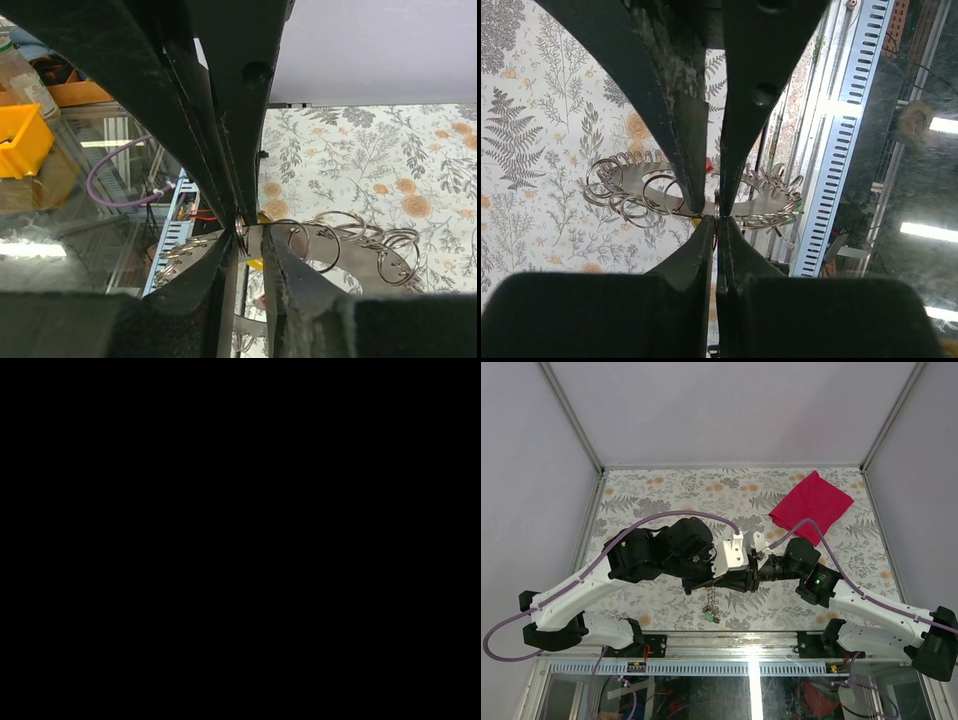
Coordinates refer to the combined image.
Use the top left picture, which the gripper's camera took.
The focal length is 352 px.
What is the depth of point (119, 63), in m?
0.075
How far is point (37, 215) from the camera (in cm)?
56.4
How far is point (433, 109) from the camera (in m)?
0.638
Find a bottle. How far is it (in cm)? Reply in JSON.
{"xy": [17, 73], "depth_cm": 65.1}
